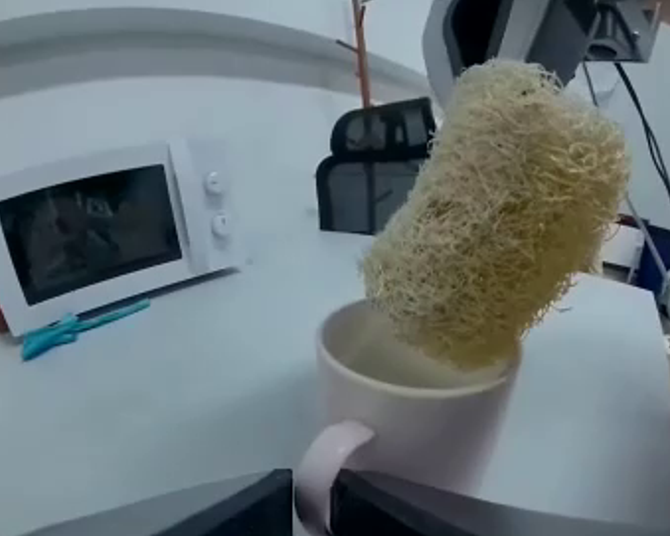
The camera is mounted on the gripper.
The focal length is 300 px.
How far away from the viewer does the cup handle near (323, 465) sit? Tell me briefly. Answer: The camera is 9 cm from the cup handle near (323, 465).
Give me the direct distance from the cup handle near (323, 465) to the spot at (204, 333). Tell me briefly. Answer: I get 28 cm.
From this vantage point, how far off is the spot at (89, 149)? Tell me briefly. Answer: Around 66 cm.
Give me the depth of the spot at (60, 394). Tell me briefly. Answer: Approximately 20 cm.
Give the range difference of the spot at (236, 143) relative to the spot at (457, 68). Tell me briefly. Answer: The spot at (236, 143) is 83 cm farther back.
